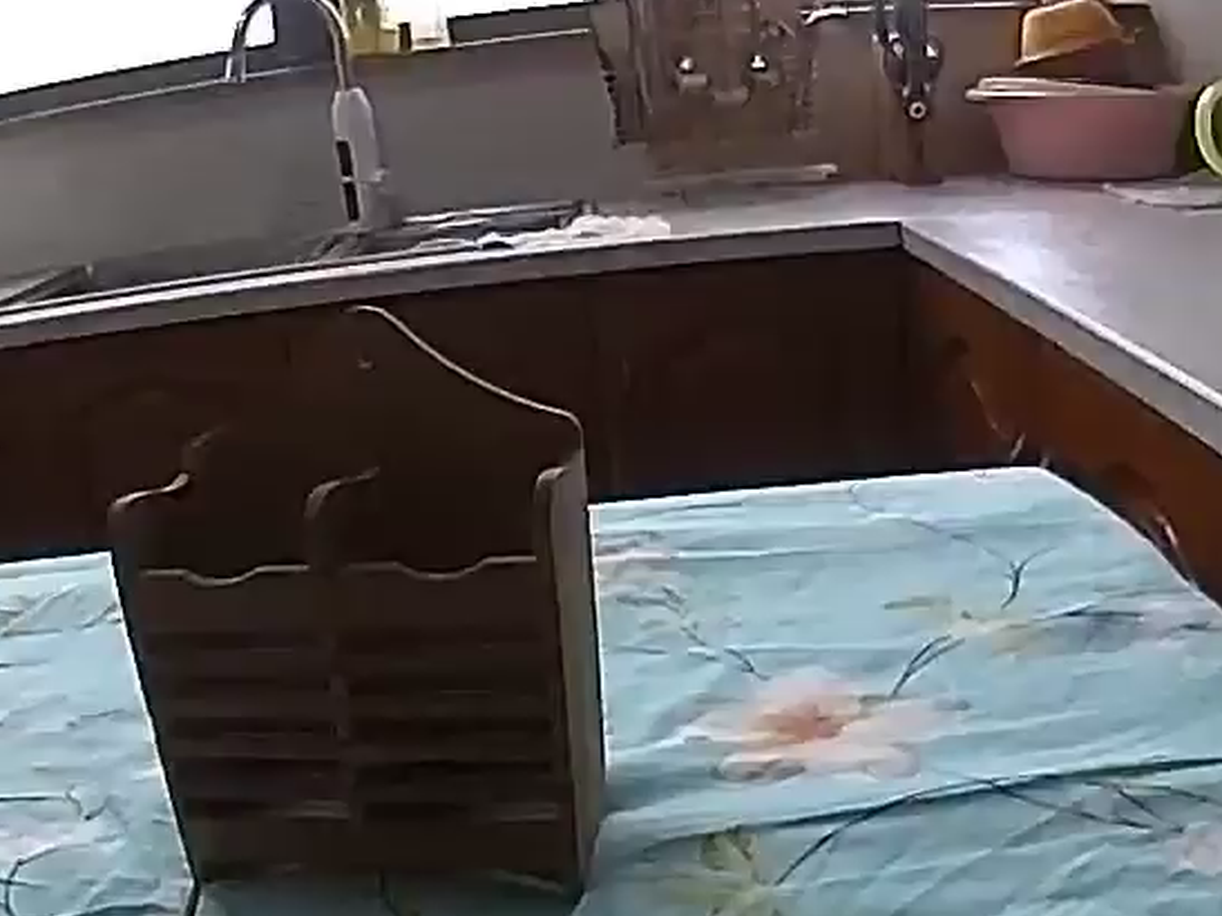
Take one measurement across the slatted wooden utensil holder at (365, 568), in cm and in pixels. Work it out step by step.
True size ≈ 18.8 cm
Edge pixels: (334, 320), (375, 870)
Size in the image = √((375 − 334)² + (870 − 320)²) = 552 px
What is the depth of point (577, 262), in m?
1.49
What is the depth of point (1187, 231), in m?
1.21
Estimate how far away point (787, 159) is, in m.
1.81
